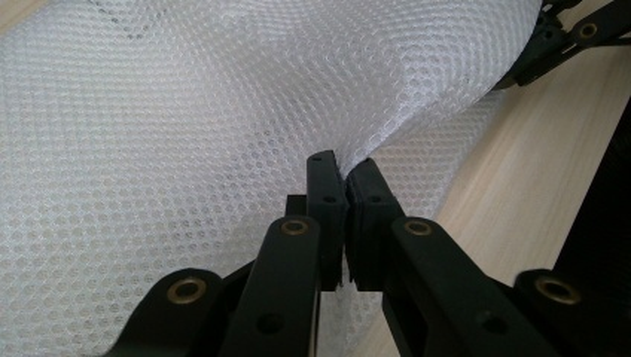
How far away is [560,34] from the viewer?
125 mm

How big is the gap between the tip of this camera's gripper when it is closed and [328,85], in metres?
0.046

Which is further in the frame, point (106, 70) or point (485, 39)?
point (106, 70)

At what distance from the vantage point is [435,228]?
7.3 cm

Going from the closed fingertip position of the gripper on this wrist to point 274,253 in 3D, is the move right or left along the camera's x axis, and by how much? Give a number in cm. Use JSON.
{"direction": "left", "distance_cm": 1.8}

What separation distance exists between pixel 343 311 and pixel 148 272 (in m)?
0.077

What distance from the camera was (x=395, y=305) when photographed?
0.236ft

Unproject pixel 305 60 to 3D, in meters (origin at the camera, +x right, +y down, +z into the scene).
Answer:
(-0.004, -0.050, 0.135)

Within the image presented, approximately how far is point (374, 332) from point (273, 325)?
8.8 cm

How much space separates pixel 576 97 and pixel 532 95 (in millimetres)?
27

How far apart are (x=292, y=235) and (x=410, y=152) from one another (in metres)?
0.088

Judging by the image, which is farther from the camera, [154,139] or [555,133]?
[555,133]

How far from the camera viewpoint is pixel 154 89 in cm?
14.2

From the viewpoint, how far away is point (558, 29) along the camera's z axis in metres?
0.126

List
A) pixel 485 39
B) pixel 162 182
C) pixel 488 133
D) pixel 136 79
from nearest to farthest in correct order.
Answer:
pixel 485 39, pixel 162 182, pixel 136 79, pixel 488 133

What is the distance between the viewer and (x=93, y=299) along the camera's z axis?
0.124 m

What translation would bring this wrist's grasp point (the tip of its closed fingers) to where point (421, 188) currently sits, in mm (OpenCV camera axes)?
(36, -3, 25)

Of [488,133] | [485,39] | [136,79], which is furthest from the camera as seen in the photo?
[488,133]

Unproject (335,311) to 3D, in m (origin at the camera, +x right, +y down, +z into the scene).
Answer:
(0.006, 0.041, 0.099)

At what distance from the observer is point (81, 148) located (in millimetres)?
137

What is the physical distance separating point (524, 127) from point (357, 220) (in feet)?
0.444

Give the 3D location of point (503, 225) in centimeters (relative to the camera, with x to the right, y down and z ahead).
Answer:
(8.9, 2.2, 15.2)

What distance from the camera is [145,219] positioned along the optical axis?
0.130 metres

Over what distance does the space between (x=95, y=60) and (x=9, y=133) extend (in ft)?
0.156

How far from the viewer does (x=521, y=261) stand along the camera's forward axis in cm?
14.9

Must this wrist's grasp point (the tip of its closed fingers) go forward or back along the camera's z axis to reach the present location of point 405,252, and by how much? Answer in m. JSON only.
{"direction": "back", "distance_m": 0.048}
